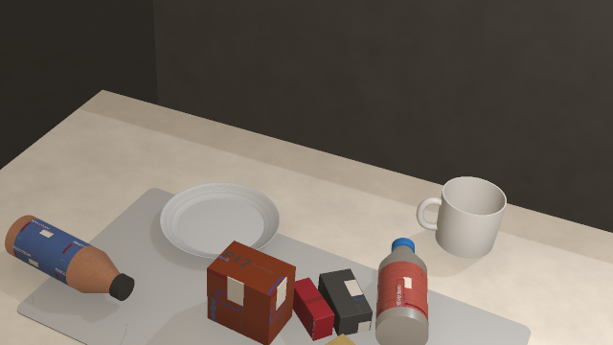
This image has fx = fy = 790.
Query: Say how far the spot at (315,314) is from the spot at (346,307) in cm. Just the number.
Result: 4.1
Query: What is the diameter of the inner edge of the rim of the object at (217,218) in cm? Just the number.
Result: 16.0
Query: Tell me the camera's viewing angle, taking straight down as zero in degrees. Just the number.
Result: 54
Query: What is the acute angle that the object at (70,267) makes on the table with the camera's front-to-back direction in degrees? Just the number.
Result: 62
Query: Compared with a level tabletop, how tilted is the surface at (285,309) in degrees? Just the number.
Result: 90
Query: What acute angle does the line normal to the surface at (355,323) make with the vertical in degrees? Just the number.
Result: 90
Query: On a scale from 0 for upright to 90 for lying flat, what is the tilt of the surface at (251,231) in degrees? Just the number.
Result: 90
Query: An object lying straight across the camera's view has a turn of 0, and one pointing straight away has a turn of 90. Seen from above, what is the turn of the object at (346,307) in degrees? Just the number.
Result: 72
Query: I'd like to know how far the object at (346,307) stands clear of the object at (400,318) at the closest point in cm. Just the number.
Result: 0.4
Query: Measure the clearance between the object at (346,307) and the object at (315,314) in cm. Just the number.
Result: 0.6
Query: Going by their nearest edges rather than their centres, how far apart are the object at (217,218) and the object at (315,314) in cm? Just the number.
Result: 8.8
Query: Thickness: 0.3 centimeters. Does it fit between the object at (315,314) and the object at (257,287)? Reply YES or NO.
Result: YES
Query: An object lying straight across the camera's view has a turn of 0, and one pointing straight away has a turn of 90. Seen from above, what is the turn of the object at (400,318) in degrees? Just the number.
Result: 84
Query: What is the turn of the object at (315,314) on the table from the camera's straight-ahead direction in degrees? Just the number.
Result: 29
